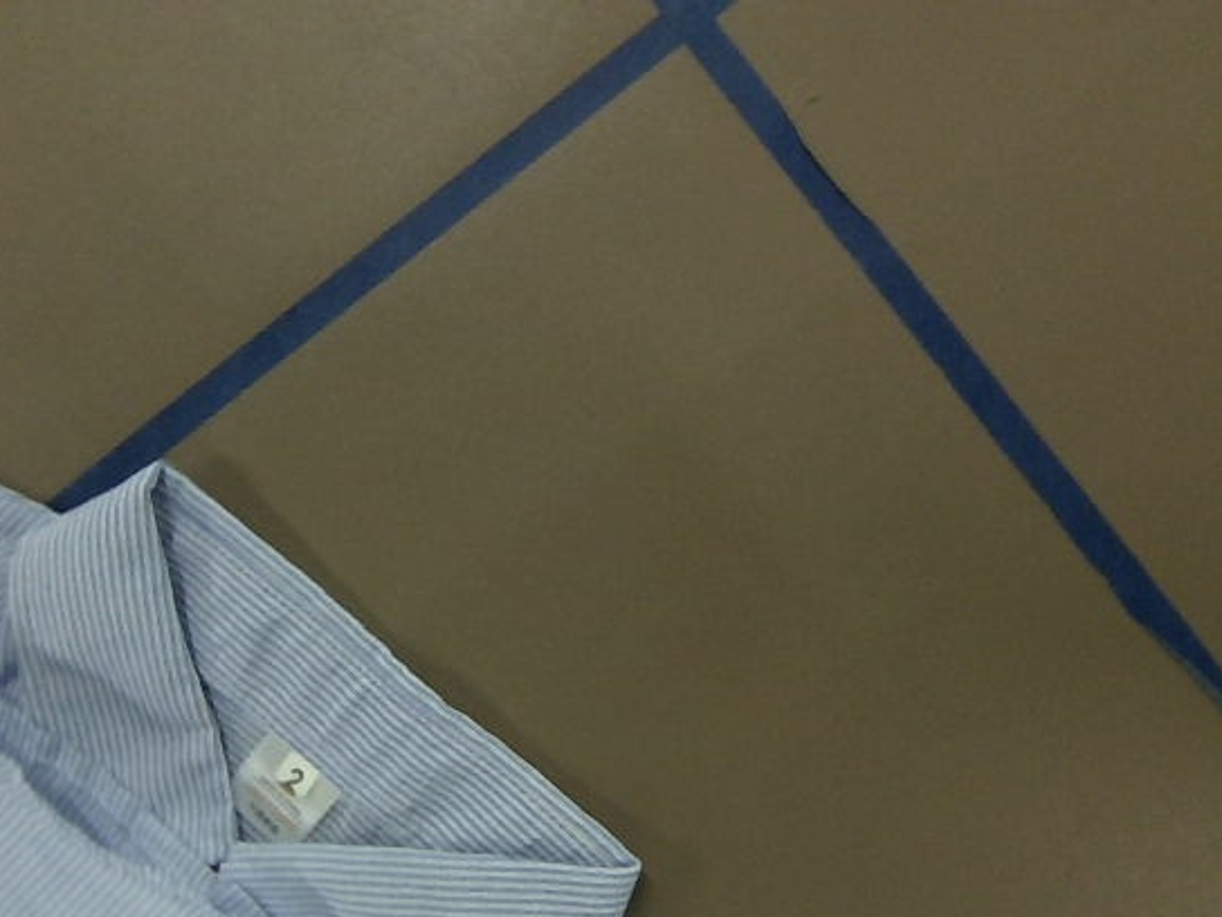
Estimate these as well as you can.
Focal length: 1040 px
How much jaw opening does the small white label at pixel (281, 792) require? (in m)
0.025 metres
Report the depth value at the small white label at pixel (281, 792).
A: 0.422 metres
B: 0.655 metres
C: 1.017 metres
D: 0.272 metres
D: 0.272 metres
